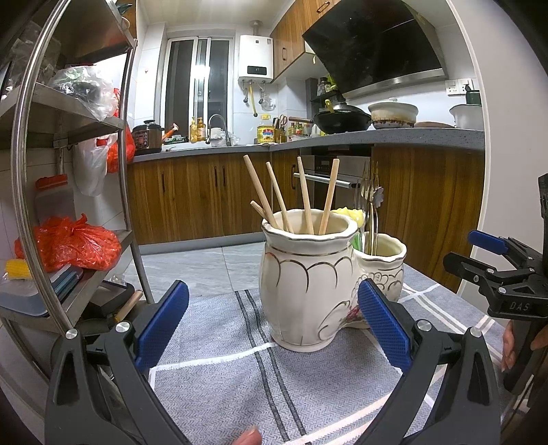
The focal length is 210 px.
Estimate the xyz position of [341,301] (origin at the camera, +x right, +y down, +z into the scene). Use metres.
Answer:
(0.060, 0.065, 0.164)

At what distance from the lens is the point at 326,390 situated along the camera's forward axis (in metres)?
0.141

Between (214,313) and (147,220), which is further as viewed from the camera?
(147,220)

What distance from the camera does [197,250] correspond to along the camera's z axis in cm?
162.7

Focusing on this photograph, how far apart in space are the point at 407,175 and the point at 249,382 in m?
0.595

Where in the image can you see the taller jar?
[305, 284]

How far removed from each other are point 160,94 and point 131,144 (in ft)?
3.406

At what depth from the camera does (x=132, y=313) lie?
0.685m

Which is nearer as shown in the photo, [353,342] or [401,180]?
[353,342]

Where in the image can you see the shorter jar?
(385,264)

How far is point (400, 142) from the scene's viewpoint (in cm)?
46.3

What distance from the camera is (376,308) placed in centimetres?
8.2

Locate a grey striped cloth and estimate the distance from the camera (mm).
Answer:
(219,346), 196 mm

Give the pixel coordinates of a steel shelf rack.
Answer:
(61, 160)

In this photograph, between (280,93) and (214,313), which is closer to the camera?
(214,313)

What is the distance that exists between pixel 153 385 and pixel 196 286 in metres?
1.100

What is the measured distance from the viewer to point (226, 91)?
191.9cm

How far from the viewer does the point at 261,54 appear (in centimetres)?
162.0

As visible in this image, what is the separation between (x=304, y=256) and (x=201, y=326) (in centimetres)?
16.2

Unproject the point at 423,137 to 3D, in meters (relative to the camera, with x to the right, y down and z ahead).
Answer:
(0.376, -0.215, 0.385)

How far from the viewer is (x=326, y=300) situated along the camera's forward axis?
158mm
